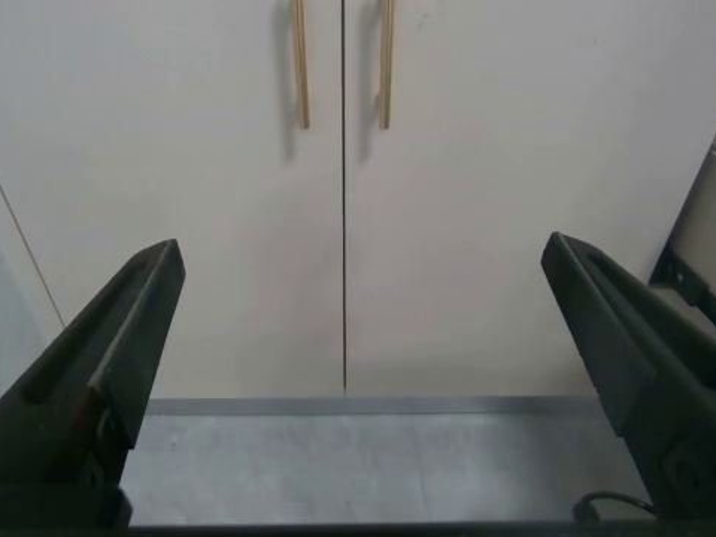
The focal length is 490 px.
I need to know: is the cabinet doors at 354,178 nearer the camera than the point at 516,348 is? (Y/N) Y
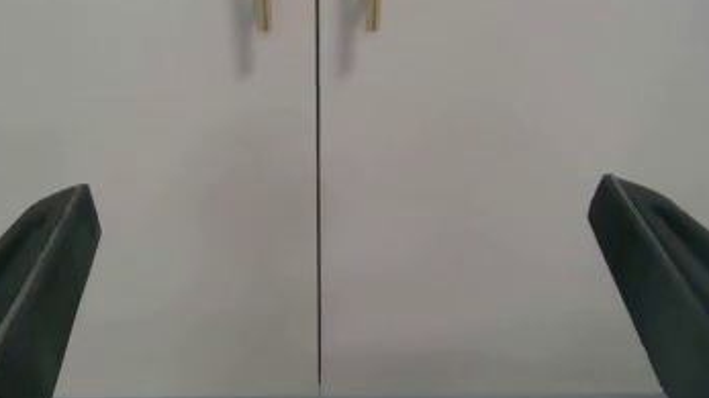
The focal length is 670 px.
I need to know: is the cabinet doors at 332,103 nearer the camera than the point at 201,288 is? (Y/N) Y
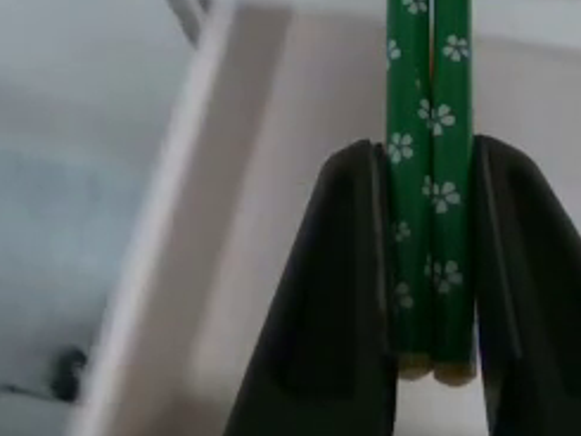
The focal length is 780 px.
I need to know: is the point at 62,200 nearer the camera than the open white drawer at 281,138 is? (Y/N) N
